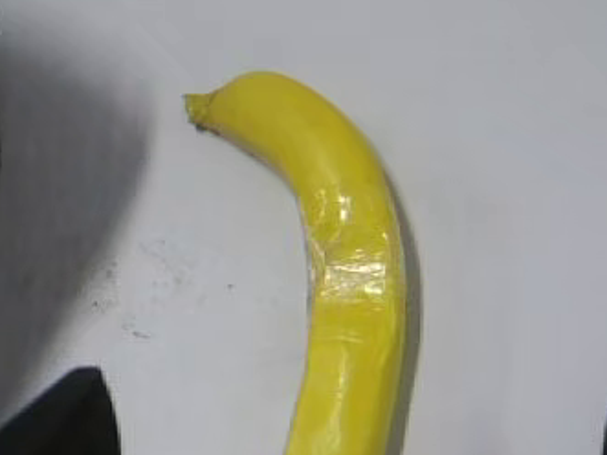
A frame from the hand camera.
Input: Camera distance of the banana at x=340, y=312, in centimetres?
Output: ~29.3 centimetres
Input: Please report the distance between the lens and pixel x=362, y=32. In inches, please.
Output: ~14.2 inches
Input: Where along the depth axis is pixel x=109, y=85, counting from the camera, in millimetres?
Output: ~366 millimetres
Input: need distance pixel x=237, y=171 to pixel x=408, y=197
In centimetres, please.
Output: ~6.6 centimetres
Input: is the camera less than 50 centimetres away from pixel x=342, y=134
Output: yes
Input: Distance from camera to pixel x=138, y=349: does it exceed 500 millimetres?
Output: no
